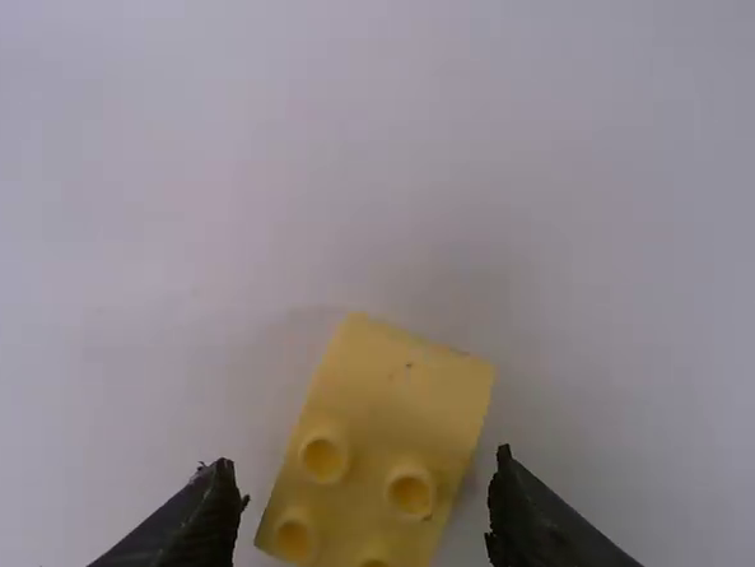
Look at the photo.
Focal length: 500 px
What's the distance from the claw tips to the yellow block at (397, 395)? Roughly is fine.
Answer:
About 2 cm
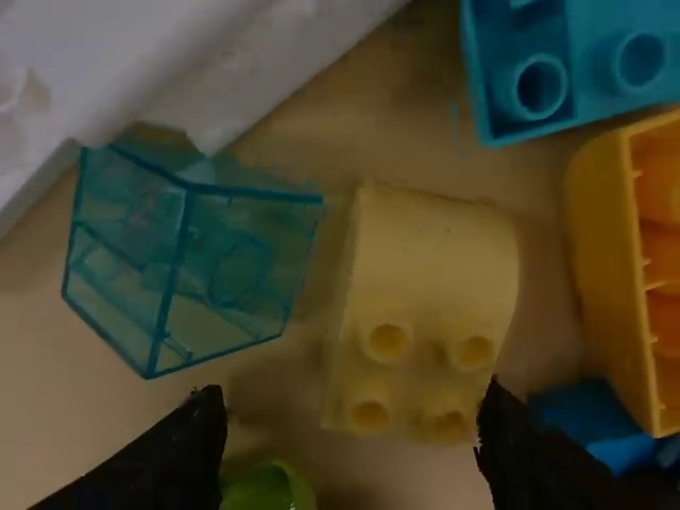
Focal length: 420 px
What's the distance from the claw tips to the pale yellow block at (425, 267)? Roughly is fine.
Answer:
About 4 cm
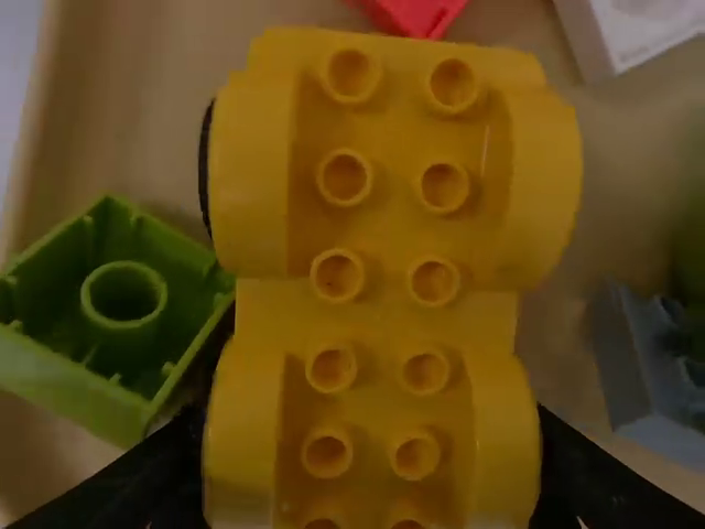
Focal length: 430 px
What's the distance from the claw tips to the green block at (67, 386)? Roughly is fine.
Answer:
About 6 cm
